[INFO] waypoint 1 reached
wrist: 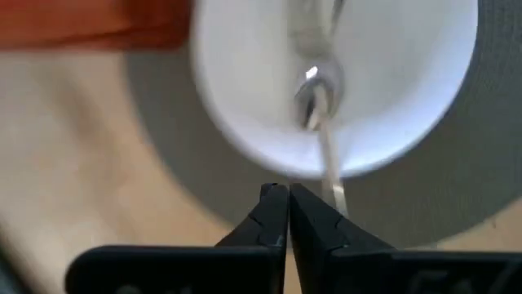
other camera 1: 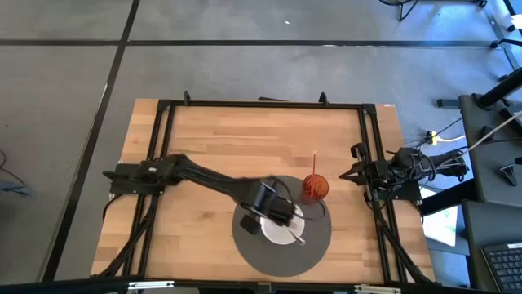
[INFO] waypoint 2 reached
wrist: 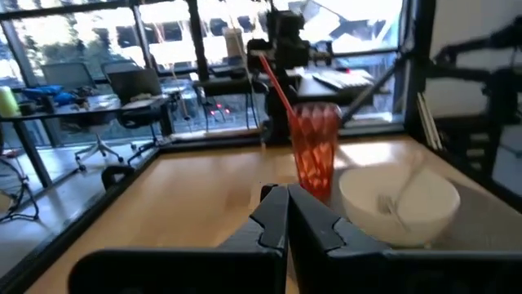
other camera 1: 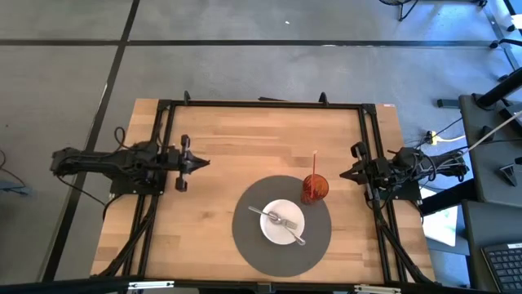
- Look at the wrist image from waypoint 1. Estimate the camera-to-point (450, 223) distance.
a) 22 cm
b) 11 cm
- a
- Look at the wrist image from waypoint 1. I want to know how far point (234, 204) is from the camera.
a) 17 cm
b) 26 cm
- b
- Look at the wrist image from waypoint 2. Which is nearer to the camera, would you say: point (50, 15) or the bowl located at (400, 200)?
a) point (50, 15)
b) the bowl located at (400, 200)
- b
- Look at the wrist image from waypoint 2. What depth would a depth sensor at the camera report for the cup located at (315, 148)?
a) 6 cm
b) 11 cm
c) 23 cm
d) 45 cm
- d
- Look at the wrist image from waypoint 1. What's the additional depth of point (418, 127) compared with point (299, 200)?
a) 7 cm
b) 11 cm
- a
